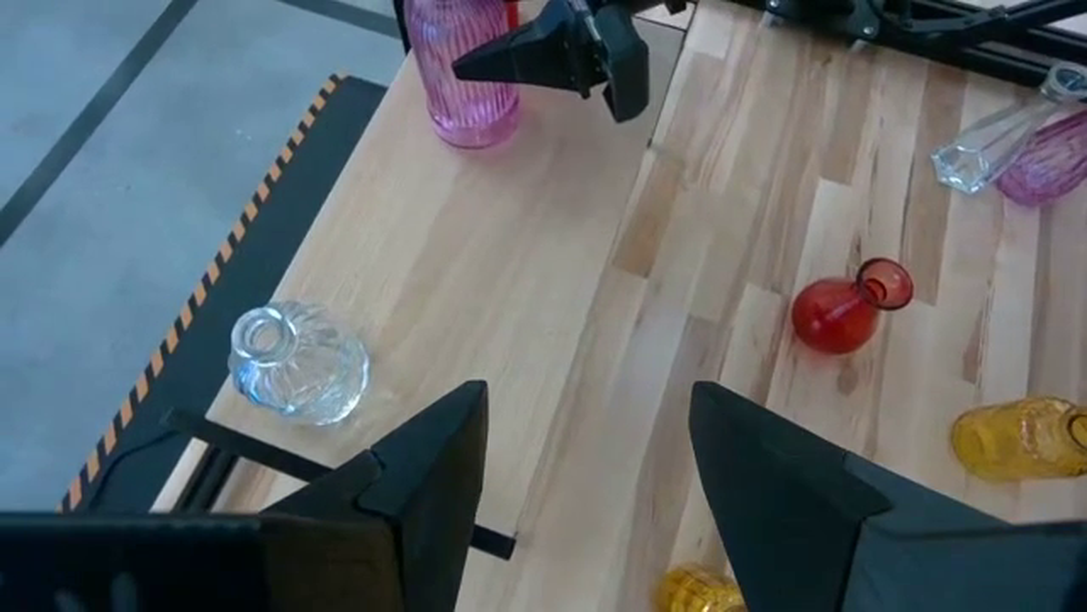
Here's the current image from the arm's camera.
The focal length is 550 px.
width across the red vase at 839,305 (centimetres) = 5.7
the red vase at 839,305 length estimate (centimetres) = 9.8
